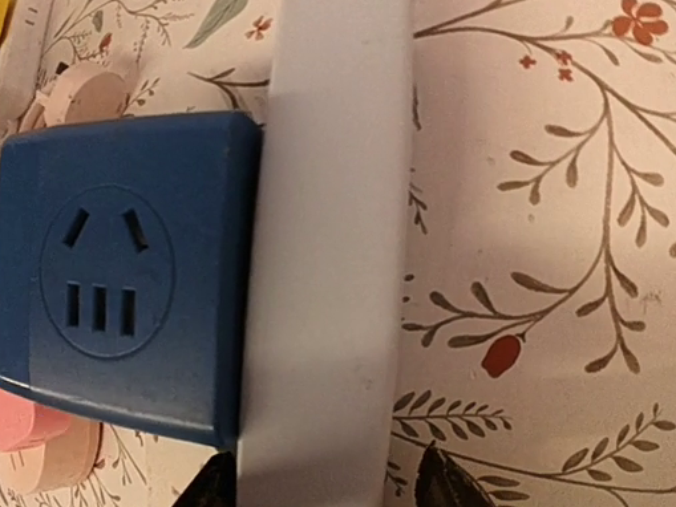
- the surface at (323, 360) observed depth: 2.9 inches
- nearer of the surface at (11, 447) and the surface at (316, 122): the surface at (316, 122)
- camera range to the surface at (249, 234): 3.0 inches
